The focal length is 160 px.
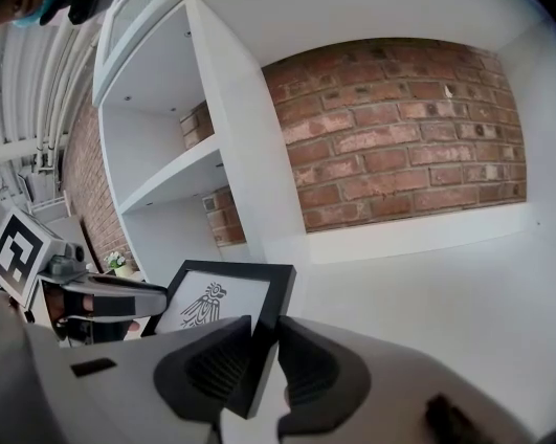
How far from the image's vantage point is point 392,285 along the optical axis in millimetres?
236

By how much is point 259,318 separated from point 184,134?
627 millimetres

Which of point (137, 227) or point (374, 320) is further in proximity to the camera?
point (137, 227)

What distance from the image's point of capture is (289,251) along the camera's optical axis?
0.728ft

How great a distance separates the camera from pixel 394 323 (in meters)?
0.164

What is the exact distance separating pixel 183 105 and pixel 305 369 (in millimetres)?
534

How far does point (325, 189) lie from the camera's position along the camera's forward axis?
416 millimetres

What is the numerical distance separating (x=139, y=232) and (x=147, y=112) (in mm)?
301

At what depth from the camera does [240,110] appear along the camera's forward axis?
5.95 inches

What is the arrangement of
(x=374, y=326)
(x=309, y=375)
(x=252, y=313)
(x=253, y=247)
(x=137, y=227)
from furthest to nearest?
(x=137, y=227) > (x=374, y=326) > (x=253, y=247) > (x=252, y=313) > (x=309, y=375)

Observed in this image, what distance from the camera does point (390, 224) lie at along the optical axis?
1.022ft

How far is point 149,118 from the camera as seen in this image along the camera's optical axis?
0.940 ft

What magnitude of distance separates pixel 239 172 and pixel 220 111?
0.191 feet

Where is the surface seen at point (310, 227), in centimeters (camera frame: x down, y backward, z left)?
(1.6, -45.0, -9.3)

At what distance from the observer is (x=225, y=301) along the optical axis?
0.123 metres

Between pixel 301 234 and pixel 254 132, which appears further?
pixel 301 234

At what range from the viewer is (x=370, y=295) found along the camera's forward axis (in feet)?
0.752

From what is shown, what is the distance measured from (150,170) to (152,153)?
4.6 centimetres

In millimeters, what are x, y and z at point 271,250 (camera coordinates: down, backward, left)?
(30, -161, 6)

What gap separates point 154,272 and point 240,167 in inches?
11.37

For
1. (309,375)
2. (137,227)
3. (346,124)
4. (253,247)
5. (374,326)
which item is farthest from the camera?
(346,124)

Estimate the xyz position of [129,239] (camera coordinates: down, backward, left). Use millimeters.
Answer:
(25, -224, 277)

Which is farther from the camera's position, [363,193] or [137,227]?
[363,193]
